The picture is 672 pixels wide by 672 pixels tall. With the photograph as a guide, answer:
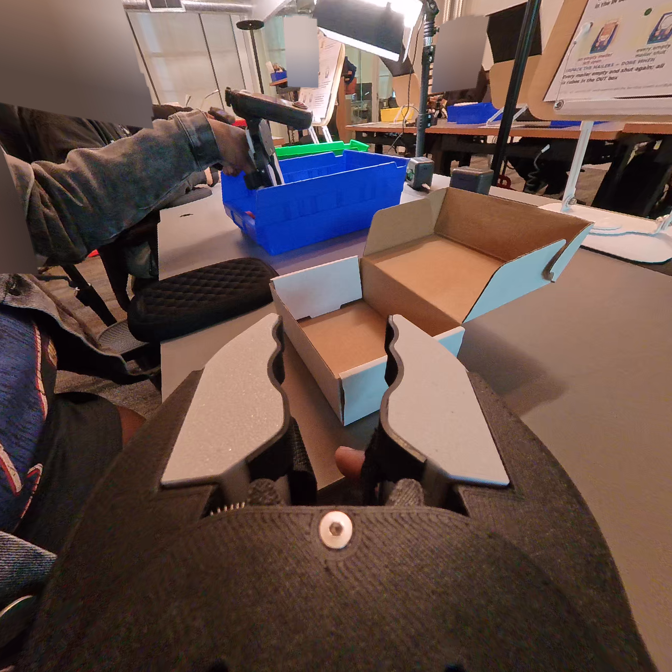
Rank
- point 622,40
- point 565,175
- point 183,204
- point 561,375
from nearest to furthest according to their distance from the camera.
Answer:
point 561,375, point 622,40, point 183,204, point 565,175

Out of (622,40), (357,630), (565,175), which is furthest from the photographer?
(565,175)

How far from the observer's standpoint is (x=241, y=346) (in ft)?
0.339

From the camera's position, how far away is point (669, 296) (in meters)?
0.308

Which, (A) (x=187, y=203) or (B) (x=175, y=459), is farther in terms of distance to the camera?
(A) (x=187, y=203)

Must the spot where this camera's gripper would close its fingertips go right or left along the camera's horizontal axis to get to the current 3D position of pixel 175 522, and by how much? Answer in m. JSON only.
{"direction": "left", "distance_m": 0.031}

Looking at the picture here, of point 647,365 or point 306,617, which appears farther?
point 647,365

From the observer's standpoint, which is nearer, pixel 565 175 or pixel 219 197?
pixel 219 197

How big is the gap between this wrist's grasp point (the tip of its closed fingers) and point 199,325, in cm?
23.2

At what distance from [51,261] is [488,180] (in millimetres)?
755

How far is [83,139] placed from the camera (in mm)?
691

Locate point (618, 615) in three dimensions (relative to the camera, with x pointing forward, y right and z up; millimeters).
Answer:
(44, 44, -44)

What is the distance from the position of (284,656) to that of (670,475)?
253 mm

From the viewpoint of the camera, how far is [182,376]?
0.266 meters

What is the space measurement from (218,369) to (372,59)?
688.3cm

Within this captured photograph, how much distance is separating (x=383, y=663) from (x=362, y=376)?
5.82 inches

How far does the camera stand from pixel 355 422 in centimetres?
21.5

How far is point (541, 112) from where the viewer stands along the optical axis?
44.1 centimetres

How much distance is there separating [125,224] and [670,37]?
0.738m

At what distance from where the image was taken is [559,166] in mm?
1719

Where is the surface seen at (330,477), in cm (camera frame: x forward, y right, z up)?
(18.4, -0.3, -9.3)

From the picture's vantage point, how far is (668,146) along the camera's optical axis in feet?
3.686

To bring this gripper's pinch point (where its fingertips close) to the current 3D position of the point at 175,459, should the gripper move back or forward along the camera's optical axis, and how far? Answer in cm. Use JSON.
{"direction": "back", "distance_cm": 7.9}

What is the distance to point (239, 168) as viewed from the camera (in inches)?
19.31

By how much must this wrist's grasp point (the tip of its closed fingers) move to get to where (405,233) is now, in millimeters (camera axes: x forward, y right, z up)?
(177, 80, 109)

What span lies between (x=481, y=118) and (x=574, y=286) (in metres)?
2.272

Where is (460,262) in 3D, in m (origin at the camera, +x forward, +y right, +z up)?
(0.283, 0.125, 0.074)
